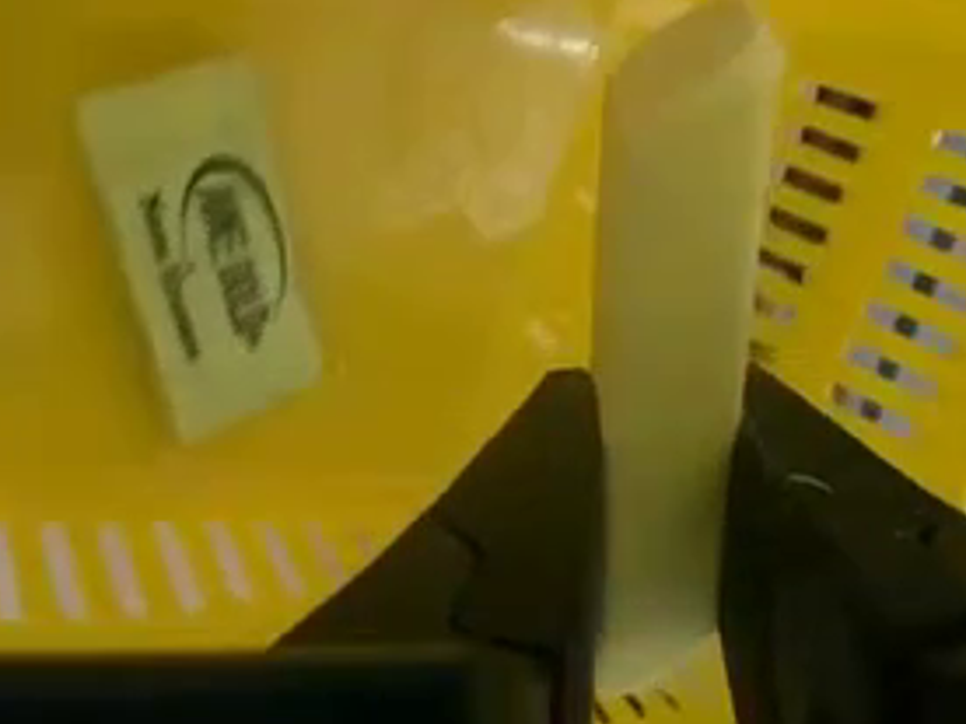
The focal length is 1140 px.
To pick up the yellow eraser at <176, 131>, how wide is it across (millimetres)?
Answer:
It's about 22 millimetres across.
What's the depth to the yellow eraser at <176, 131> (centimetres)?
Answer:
Maybe 14.1 centimetres.
